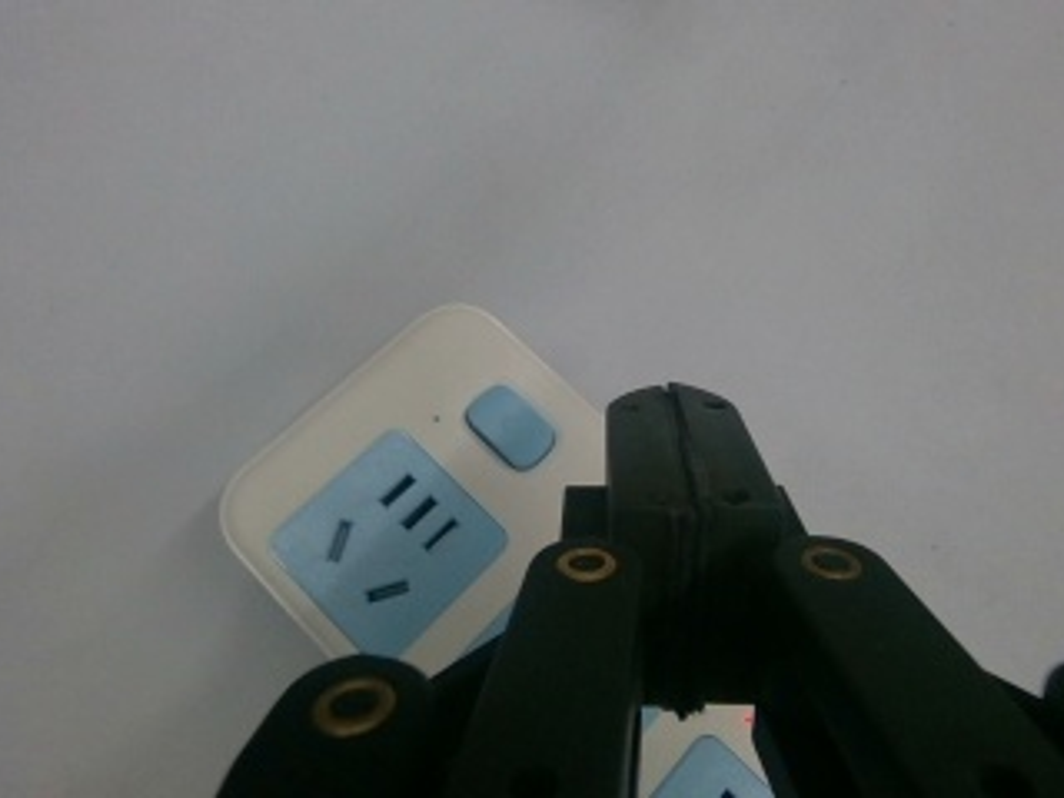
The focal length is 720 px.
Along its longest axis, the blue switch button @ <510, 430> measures 19 mm.
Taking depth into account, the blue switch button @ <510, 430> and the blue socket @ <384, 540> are 33 mm apart.
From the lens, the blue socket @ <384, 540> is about 139 mm away.
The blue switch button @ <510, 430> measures 12 mm across.
